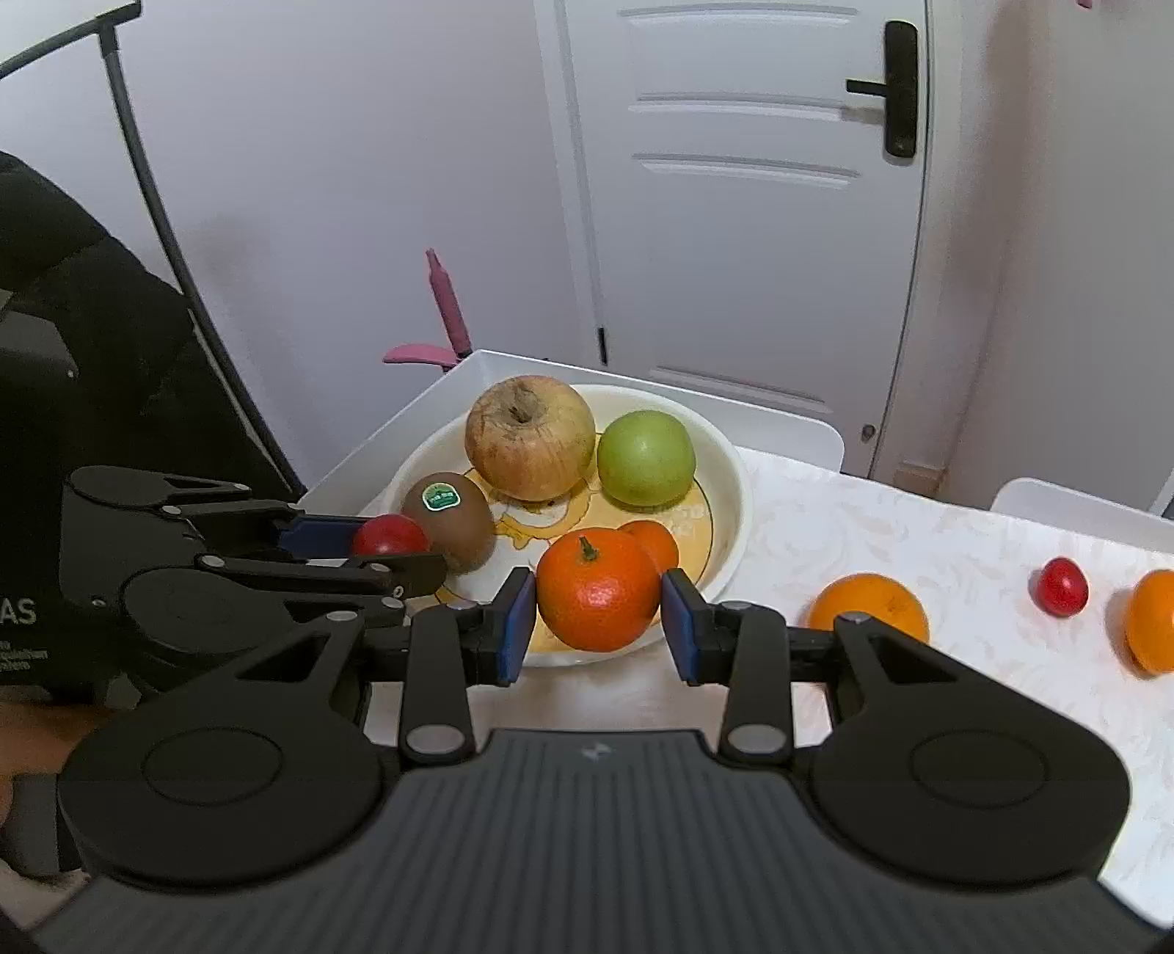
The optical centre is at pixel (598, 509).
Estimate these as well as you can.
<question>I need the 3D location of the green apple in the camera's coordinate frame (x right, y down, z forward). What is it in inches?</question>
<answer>(1.1, -0.1, 11.1)</answer>
